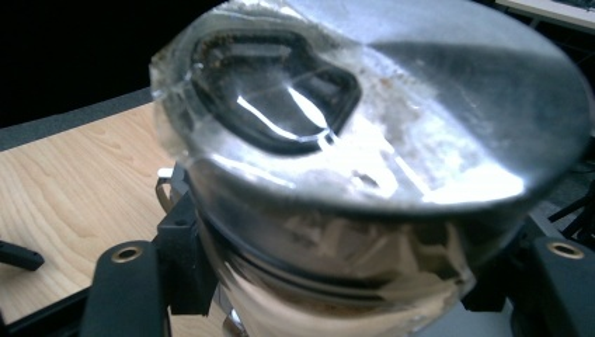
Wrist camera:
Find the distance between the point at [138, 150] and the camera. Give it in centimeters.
About 39.9 centimeters
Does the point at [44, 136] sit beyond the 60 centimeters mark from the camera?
Nope
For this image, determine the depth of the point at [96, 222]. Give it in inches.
About 12.3 inches
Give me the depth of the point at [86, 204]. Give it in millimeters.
About 326 millimeters
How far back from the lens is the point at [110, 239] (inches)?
About 11.9 inches
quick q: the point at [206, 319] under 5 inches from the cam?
Nope
